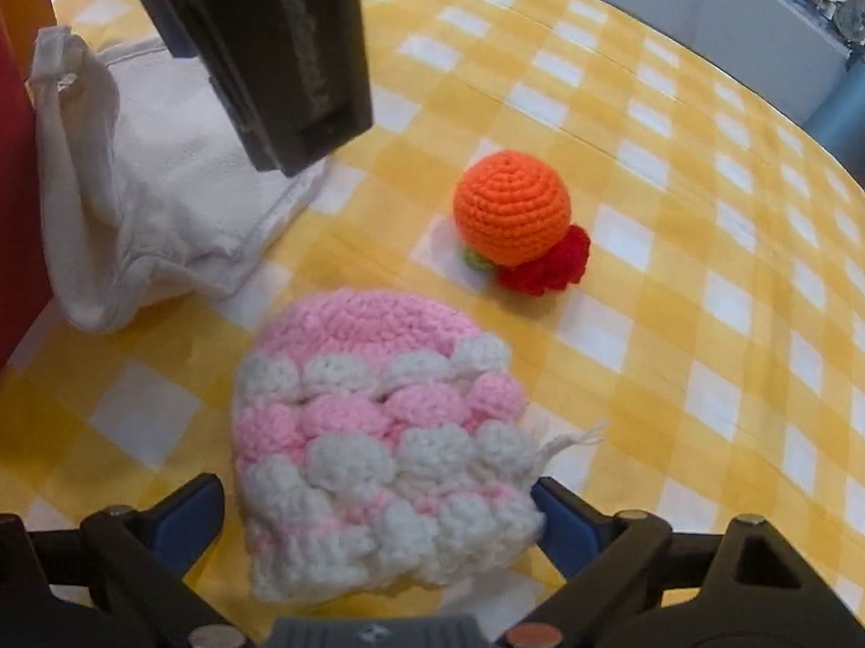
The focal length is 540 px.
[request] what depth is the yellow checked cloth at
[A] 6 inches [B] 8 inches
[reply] B
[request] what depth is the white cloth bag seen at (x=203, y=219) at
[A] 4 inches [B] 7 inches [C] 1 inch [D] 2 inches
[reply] B
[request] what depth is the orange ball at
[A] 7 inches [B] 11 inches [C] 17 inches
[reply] A
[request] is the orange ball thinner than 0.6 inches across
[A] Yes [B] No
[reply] B
